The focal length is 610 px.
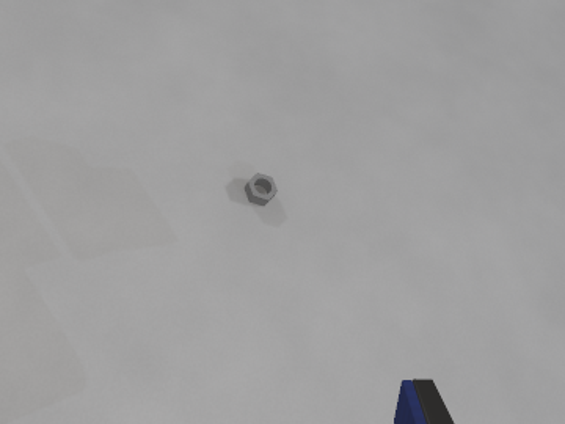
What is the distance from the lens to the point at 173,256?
19.3 cm

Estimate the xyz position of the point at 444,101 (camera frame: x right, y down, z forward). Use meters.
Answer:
(0.072, -0.049, 0.272)

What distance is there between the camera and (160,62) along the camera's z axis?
0.743 feet

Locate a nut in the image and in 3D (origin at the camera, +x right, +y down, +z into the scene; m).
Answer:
[262, 182], at (-0.007, -0.010, 0.215)

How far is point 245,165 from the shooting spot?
0.218m

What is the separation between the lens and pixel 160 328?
0.181 metres

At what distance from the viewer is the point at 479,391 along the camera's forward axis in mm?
210

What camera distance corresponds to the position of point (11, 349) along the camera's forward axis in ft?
0.538

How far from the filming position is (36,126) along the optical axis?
196 millimetres

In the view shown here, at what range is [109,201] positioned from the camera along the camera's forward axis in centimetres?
19.3

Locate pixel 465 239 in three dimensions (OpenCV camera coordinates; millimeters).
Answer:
(70, 10, 239)
